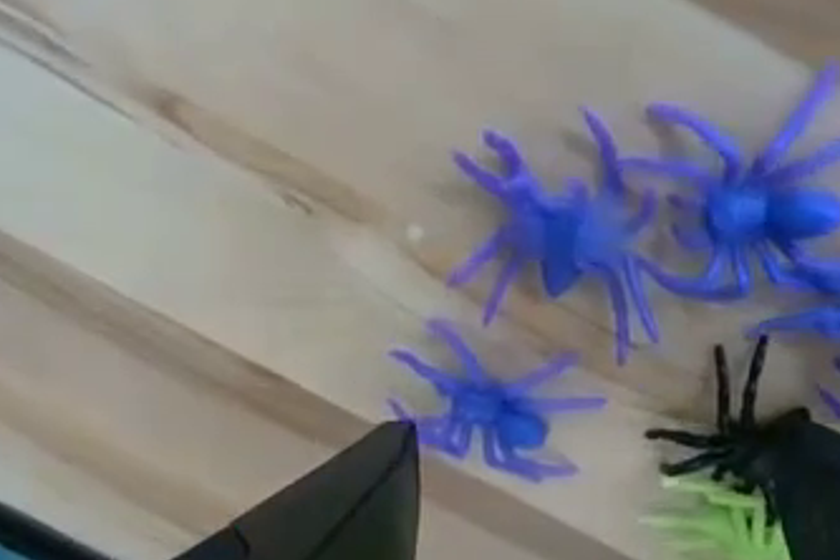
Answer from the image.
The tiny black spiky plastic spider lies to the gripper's right.
